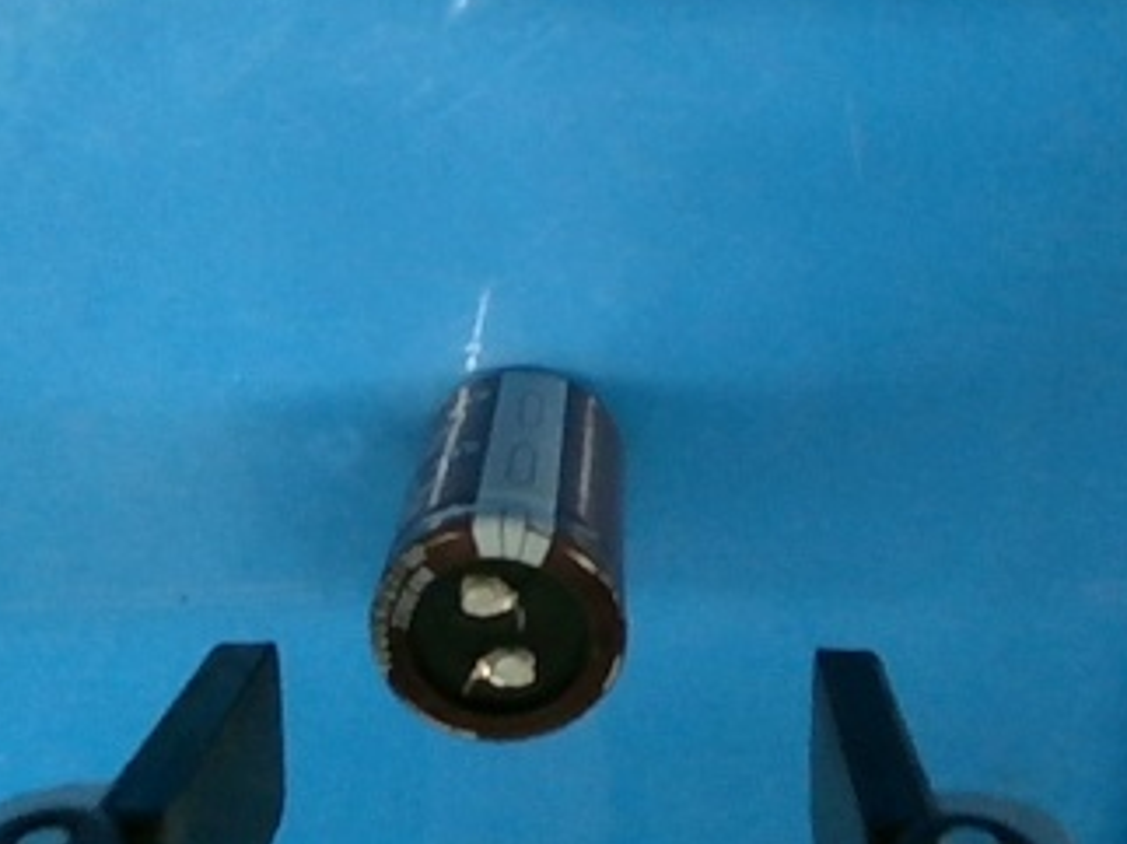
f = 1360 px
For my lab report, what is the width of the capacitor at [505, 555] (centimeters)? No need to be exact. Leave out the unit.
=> 3
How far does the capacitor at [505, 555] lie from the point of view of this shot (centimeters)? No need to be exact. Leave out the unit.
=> 16
